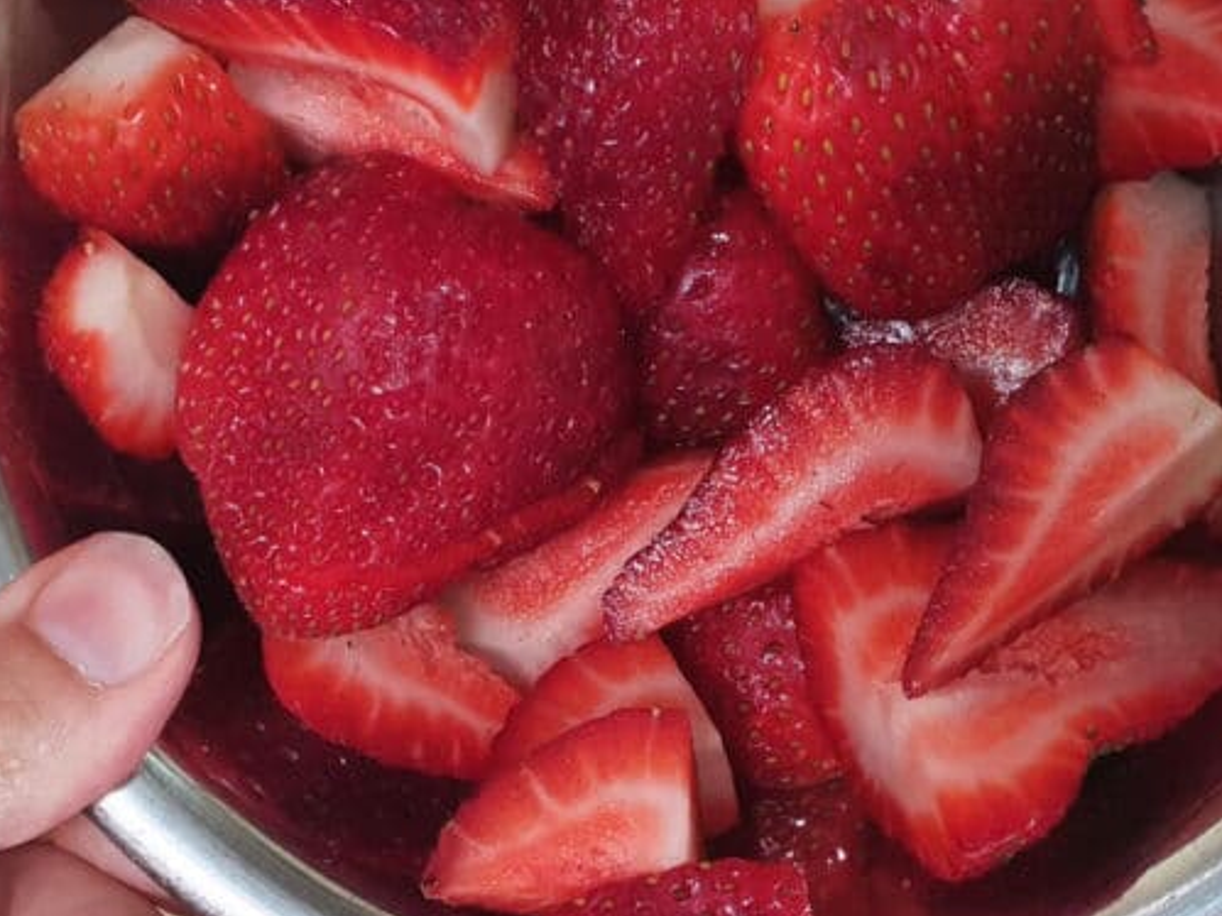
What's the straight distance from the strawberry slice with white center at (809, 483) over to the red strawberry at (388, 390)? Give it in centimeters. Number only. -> 3.5
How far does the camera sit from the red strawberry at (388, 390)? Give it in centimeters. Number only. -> 27.4
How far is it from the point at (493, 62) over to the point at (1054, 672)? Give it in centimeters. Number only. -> 6.8
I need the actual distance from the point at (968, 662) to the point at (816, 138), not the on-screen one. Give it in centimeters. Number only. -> 4.5
